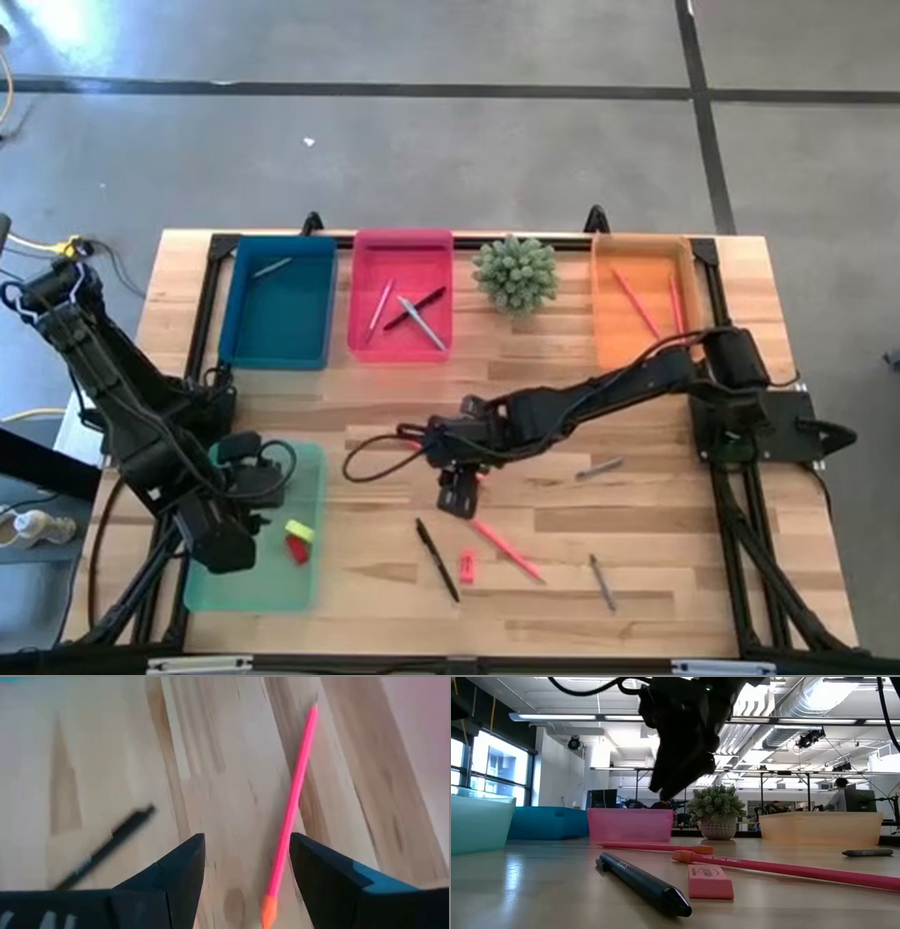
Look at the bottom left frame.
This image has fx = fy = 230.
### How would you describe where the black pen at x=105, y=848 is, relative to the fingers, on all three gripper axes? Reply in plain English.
The fingertips will meet the black pen at x=105, y=848 after a gripper-frame move of 11.4 centimetres left, 4.6 centimetres down and 6.7 centimetres forward.

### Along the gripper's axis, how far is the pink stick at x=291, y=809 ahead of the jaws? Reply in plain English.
Only counting the approach direction, the pink stick at x=291, y=809 is forward of the fingertip plane by 6.4 centimetres.

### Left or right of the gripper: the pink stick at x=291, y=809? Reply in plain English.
The pink stick at x=291, y=809 is positioned to the gripper's right.

